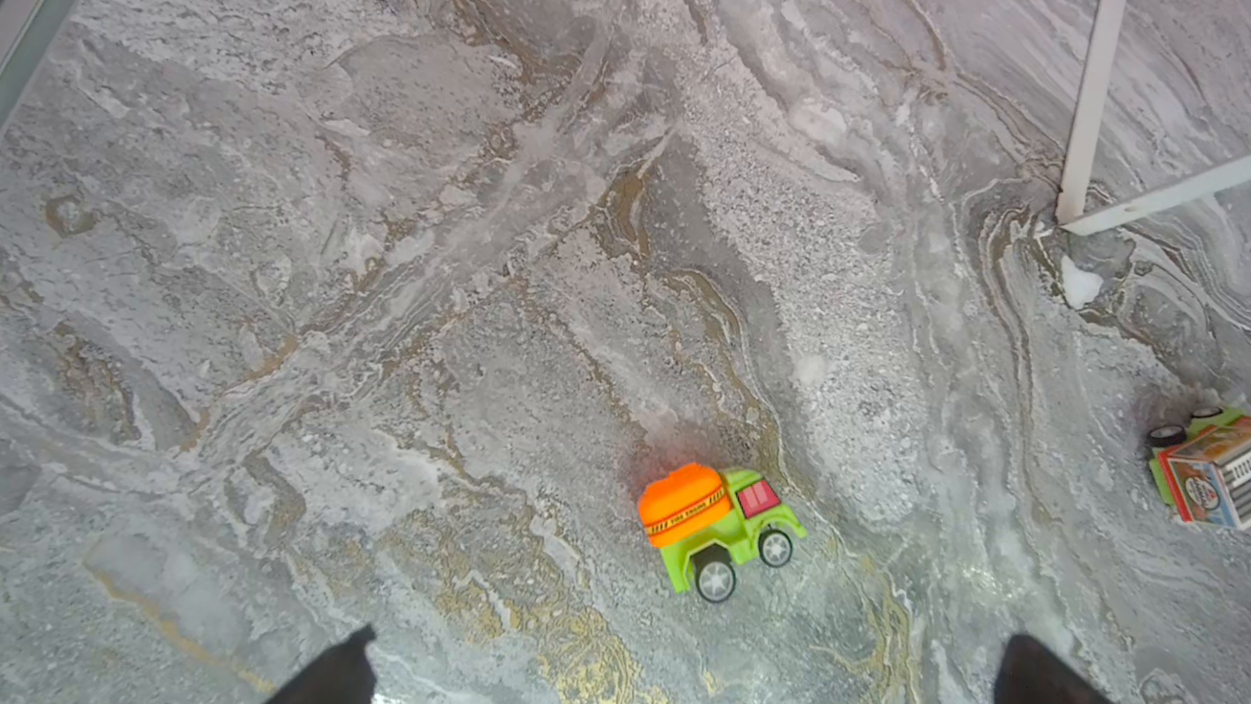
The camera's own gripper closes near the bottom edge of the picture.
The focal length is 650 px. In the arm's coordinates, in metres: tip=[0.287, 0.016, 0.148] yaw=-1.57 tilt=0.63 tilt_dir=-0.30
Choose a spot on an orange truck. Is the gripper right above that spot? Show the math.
Orange truck: at (720, 520)
Where the gripper would land: (604, 508)
Offset right in the picture ≈ 0.036 m
Offset up in the picture ≈ -0.001 m
Picture right, in the arm's axes = (cos(yaw), sin(yaw)) = (cos(-1.57), sin(-1.57)) = (0.001, -1.000)
Picture up, in the arm's axes = (-sin(yaw), cos(yaw)) = (1.000, 0.001)
Move = offset right · picture right + offset up · picture up = 0.036 · (0.001, -1.000) + (-0.001) · (1.000, 0.001) = (-0.001, -0.036) m
Goal = tip + move = (0.287, 0.016) + (-0.001, -0.036) = (0.286, -0.020) m
Distance to move = √((-0.001)² + (-0.036)²) = 0.036 m
Lined up (within 0.02 m)? 0.036 ≥ 0.02, so no
